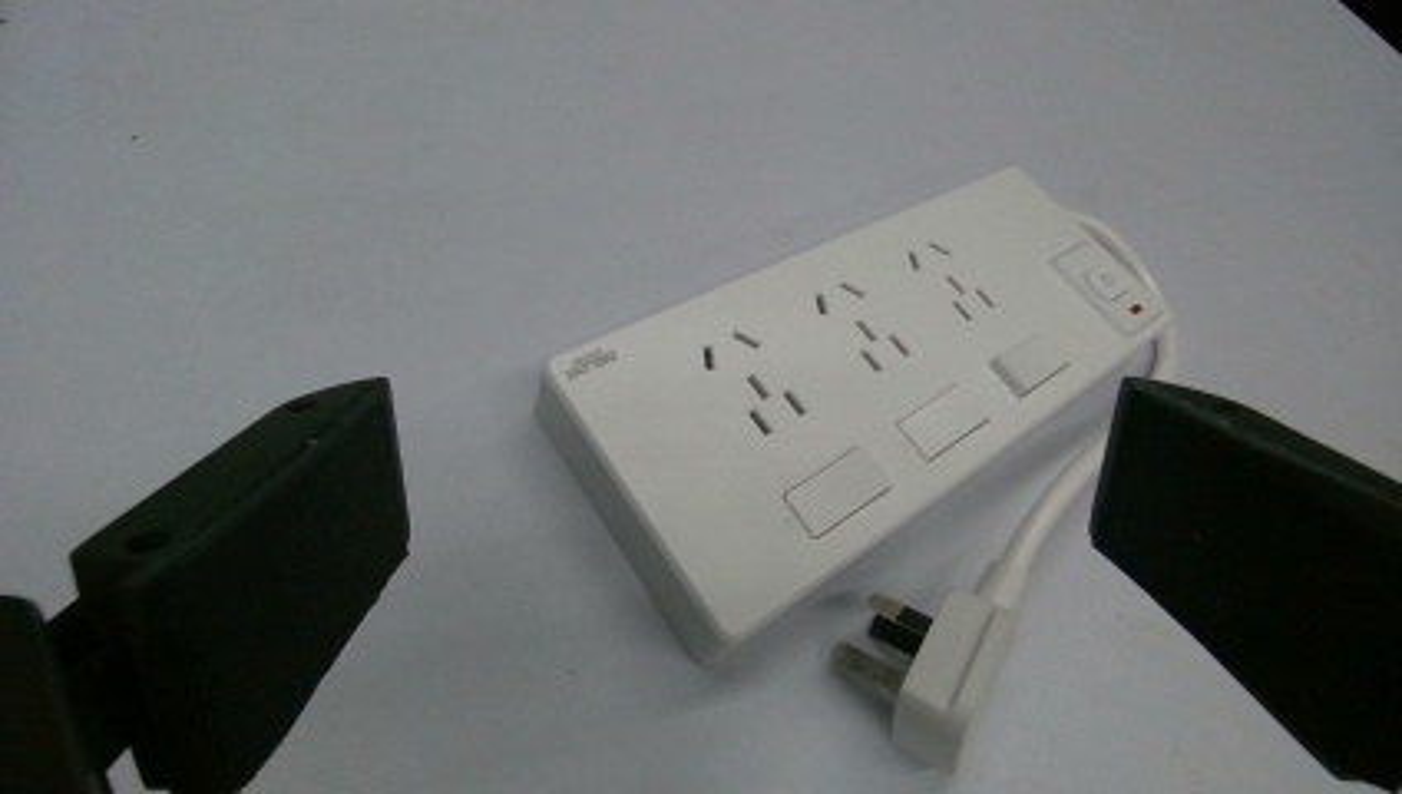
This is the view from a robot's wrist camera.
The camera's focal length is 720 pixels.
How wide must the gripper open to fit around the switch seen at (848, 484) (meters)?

0.014 meters.

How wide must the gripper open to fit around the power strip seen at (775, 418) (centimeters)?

8.5 centimeters.

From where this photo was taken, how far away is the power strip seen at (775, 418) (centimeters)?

19.5 centimeters.

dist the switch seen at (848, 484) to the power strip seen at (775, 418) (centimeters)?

2.6 centimeters.

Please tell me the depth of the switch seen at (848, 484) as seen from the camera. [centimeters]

18.9 centimeters.

